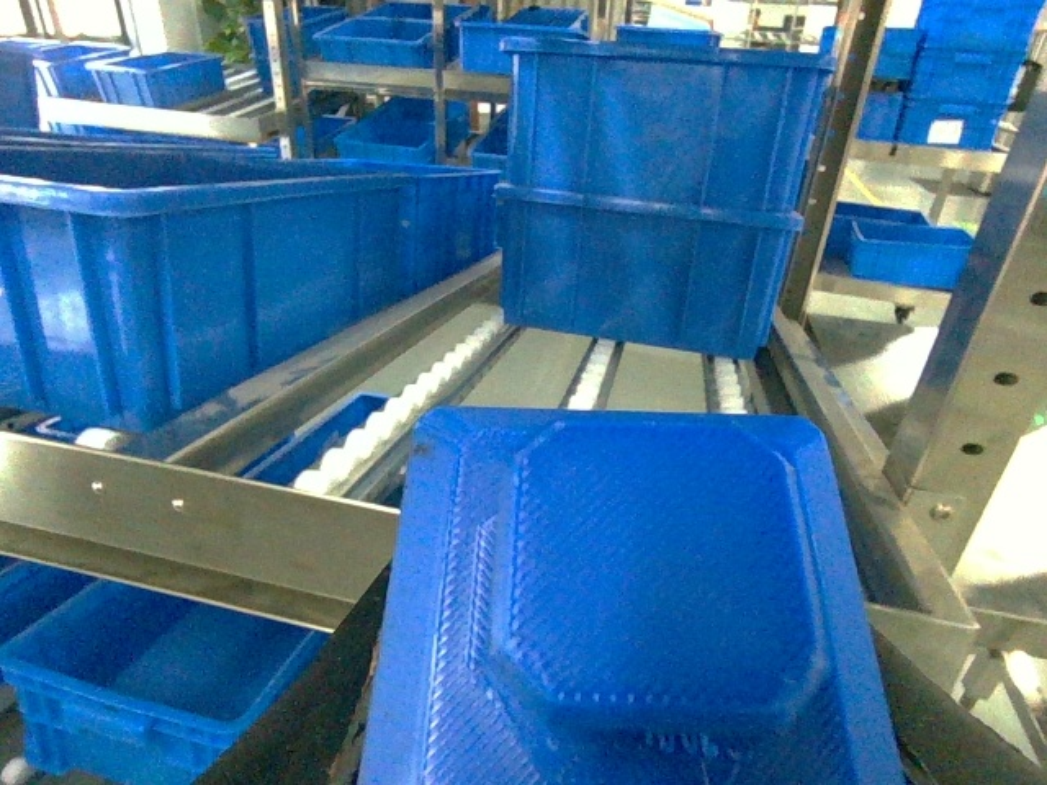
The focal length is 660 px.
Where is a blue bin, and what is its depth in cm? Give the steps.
Location: (609, 636)
Opposite edges: (388, 596), (861, 596)
Apparent size = 861 - 388 = 473 px
Actual size: about 4.6 cm
Distance from the camera = focal length * actual size / apparent size = 660 * 4.6 / 473 = 6.4 cm
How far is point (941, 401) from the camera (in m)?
0.406
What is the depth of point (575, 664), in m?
0.060
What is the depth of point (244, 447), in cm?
48.7
